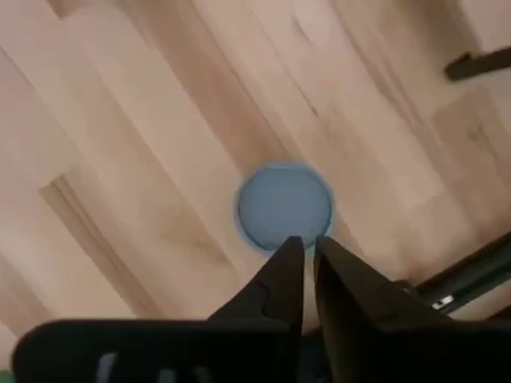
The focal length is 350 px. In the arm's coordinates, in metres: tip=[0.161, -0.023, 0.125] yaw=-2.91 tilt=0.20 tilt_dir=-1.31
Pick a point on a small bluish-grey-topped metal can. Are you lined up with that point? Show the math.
Small bluish-grey-topped metal can: at (285, 205)
Spot straight below the gripper: (290, 186)
Error right in the image ≈ -0.003 m
Error up in the image ≈ -0.015 m
Image right, in the arm's axes = (cos(yaw), sin(yaw)) = (cos(-2.91), sin(-2.91)) = (-0.973, -0.230)
Image up, in the arm's axes = (-sin(yaw), cos(yaw)) = (0.230, -0.973)
Move = error right × image right + error up × image up = -0.003 × (-0.973, -0.230) + (-0.015) × (0.230, -0.973) = (-0.001, 0.015) m
New position = tip + move = (0.161, -0.023) + (-0.001, 0.015) = (0.160, -0.008) m
Distance to move = √((-0.001)² + 0.015²) = 0.015 m
Lined up (within 0.02 m)? 0.015 < 0.02, so yes
